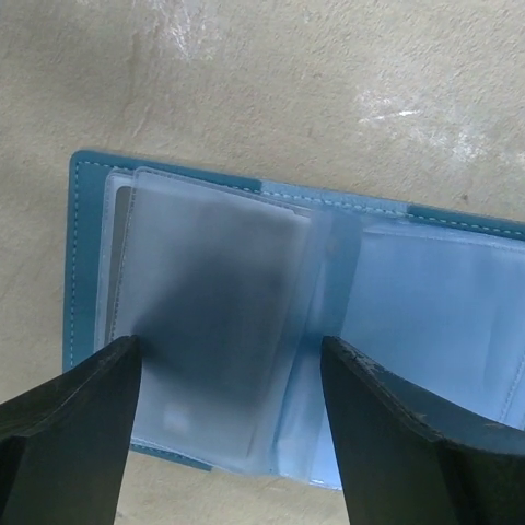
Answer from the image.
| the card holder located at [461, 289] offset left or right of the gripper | right by 7 centimetres |
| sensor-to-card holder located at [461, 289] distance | 14 centimetres |
